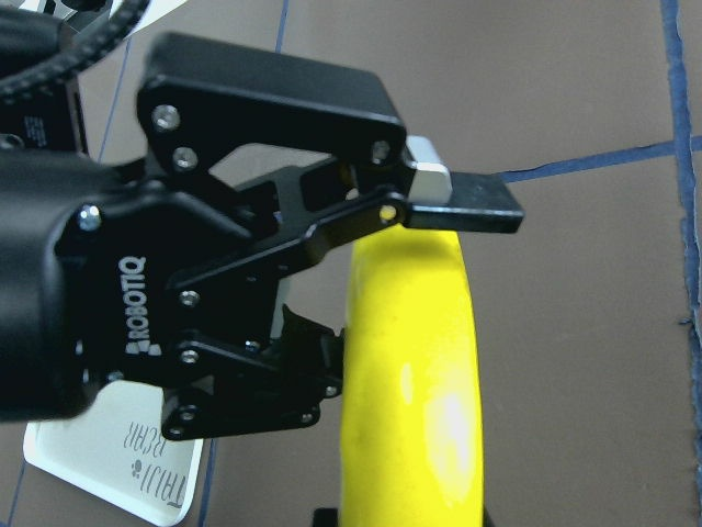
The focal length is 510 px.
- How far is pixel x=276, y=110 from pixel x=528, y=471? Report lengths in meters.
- 0.29 m.
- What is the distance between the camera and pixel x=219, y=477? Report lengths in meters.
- 0.48 m.
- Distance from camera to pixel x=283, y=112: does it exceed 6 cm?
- Yep.
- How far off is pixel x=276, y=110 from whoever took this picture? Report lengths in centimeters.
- 12 cm.
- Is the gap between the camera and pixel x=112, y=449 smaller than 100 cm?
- Yep.
